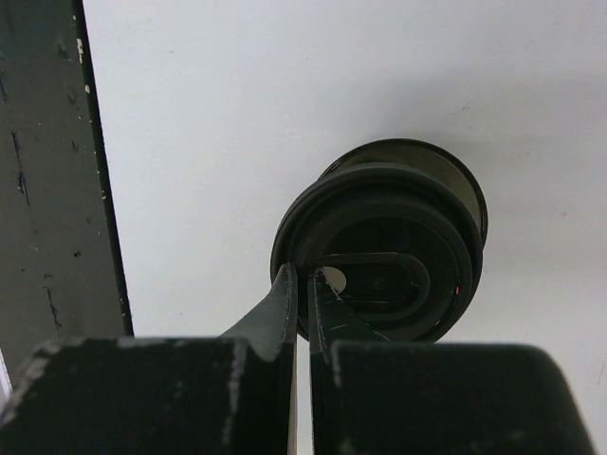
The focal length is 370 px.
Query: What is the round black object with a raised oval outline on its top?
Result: It looks like a cup with a black lid, seen from above.
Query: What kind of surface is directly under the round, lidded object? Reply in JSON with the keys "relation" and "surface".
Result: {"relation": "under", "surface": "plain white surface"}
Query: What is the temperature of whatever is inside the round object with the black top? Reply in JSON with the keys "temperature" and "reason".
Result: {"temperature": null, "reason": "A photo can't show how hot or cold the contents are."}
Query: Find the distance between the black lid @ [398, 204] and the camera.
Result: approximately 5.3 inches
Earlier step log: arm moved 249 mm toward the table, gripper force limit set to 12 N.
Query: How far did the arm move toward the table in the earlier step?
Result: 249 mm
